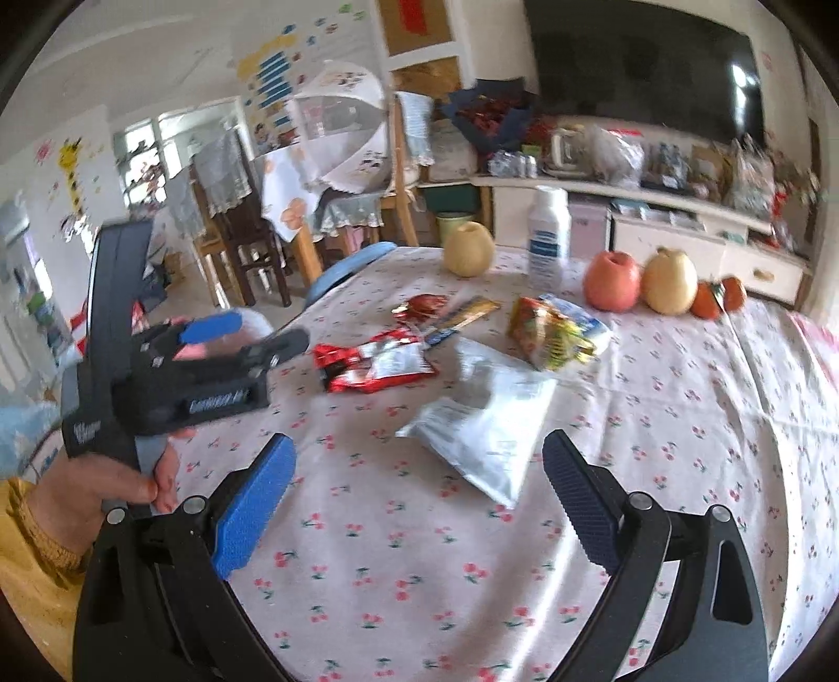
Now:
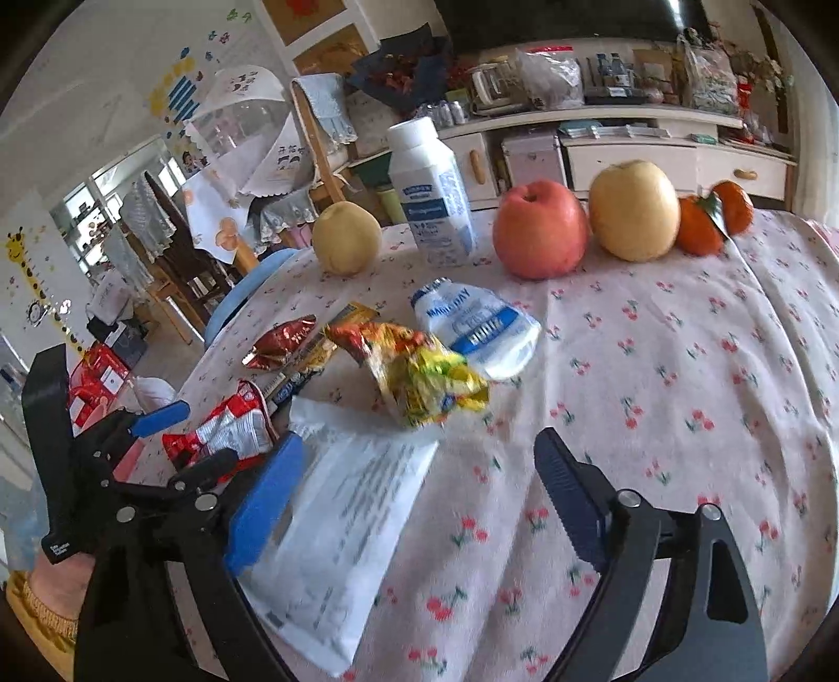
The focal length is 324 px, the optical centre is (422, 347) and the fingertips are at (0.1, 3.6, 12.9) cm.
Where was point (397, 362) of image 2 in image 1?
[551, 325]
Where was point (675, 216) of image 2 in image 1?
[692, 292]
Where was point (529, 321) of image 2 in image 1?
[606, 329]
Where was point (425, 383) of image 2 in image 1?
[567, 338]
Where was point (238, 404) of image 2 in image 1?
[400, 337]
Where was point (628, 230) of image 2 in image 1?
[663, 294]
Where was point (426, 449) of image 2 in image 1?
[551, 382]
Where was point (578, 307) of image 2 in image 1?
[628, 330]
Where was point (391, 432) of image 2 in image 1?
[527, 369]
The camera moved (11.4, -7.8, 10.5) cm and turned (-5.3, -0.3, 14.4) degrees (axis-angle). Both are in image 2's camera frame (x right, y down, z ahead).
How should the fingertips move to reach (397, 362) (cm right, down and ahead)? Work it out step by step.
In image 1: (551, 325)
Lens distortion: too large to triangulate
Estimated depth ≈ 15.6 cm
Right of the camera = (x - centre x) * depth / focal length = (397 - 422) * 15.6 / 324 = -1.2 cm
Down from the camera = (y - centre y) * depth / focal length = (362 - 347) * 15.6 / 324 = 0.7 cm
From the fingertips = (right, down, depth) - fingertips = (-1.2, 0.7, 15.6) - (0.1, 3.6, 12.9) = (-1.3, -2.9, 2.7) cm
Between the fingers? no
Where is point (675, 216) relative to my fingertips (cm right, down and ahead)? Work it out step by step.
In image 1: (692, 292)
Lens distortion: too large to triangulate
Estimated depth ≈ 16.8 cm
Right of the camera ≈ 18.5 cm
Down from the camera ≈ -9.6 cm
From the fingertips = (right, down, depth) - fingertips = (18.5, -9.6, 16.8) - (0.1, 3.6, 12.9) = (18.4, -13.2, 3.9) cm
Between the fingers? no
